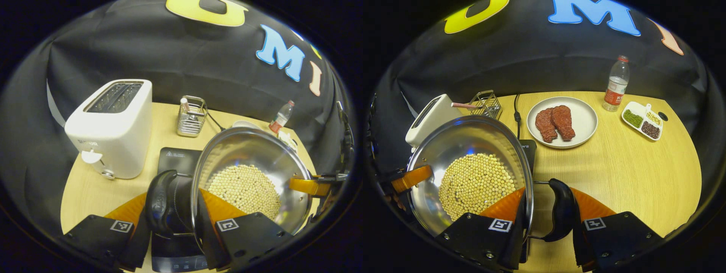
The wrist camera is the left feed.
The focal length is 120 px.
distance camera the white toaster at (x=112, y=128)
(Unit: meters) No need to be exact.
about 0.14 meters
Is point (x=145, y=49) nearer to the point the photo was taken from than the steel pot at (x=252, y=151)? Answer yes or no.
no
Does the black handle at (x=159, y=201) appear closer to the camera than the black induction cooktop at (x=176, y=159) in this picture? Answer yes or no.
yes
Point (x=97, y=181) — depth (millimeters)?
about 219 millimeters
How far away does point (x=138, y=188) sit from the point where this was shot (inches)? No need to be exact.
about 9 inches
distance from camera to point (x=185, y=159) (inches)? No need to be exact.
about 10 inches
